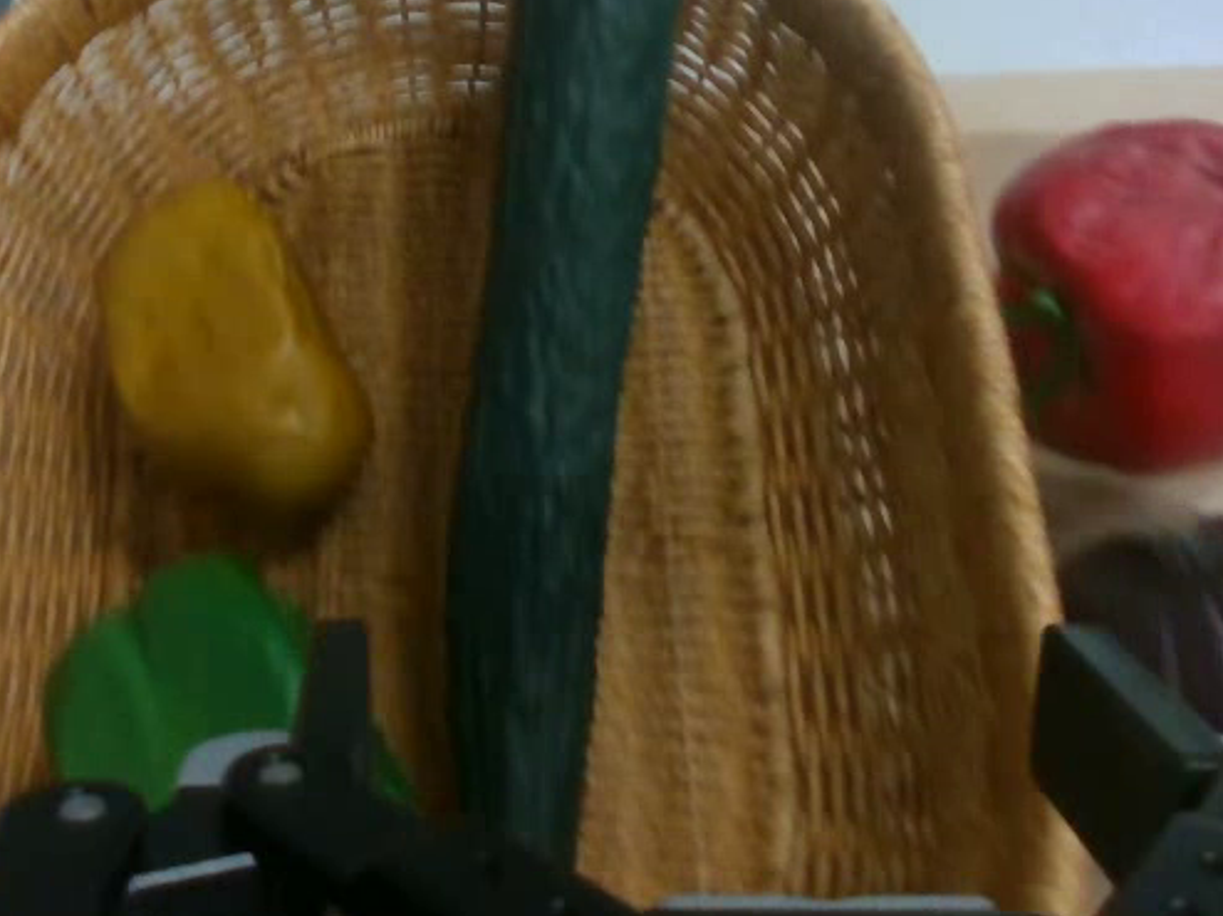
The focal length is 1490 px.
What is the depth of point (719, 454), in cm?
38.7
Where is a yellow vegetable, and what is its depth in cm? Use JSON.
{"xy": [233, 377], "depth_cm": 37.2}
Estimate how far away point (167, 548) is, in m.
0.400
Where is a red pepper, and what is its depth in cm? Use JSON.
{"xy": [1120, 224], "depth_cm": 34.8}
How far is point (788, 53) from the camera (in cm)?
37.8
